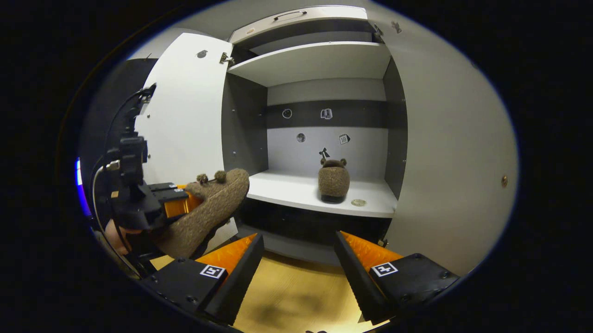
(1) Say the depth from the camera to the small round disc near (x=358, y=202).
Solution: The camera is 31.6 cm from the small round disc near (x=358, y=202).
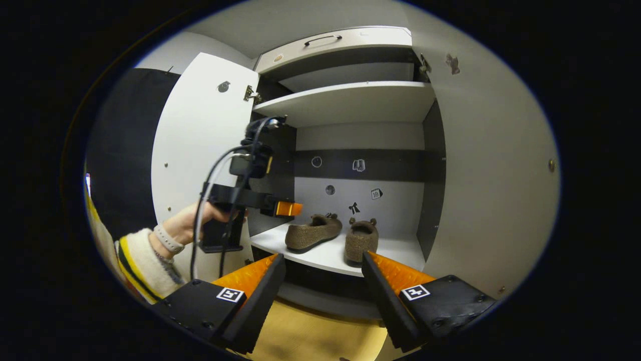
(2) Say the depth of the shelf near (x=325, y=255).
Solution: The camera is 36.4 cm from the shelf near (x=325, y=255).
